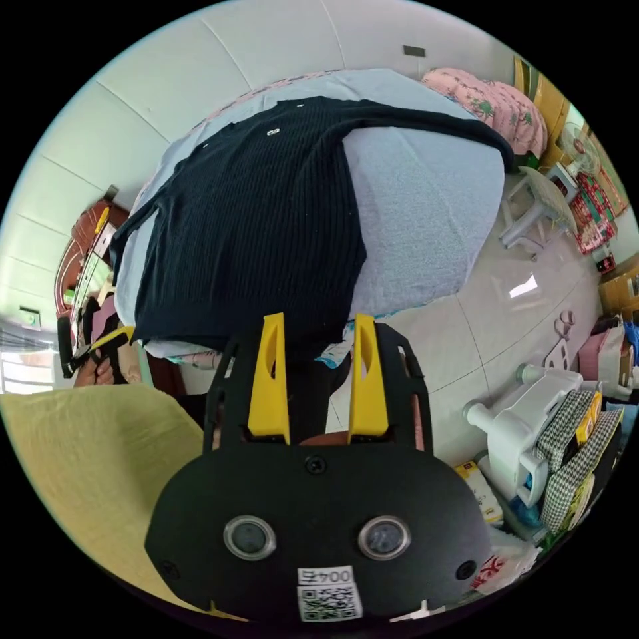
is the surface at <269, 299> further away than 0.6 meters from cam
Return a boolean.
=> false
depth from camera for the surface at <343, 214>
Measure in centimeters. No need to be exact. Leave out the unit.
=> 22
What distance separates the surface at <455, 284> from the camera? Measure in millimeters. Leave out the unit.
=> 196
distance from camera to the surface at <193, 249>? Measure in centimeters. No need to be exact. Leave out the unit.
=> 28
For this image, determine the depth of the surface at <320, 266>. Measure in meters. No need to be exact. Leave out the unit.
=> 0.22
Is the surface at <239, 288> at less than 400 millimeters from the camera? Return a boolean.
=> true
